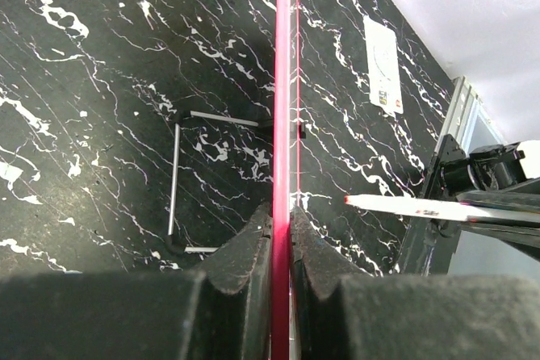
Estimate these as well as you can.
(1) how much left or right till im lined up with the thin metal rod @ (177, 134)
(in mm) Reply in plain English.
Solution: The horizontal offset in the image from the tool tip to the thin metal rod @ (177, 134) is 116 millimetres left.
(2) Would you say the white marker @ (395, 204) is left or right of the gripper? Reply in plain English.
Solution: Relative to my fingers, the white marker @ (395, 204) is on my right.
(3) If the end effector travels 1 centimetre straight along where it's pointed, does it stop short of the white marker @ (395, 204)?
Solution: yes
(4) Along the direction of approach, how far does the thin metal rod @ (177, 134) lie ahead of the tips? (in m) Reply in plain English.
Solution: Counting only the direction the gripper points, the thin metal rod @ (177, 134) is ahead of the jaw tips by 0.191 metres.
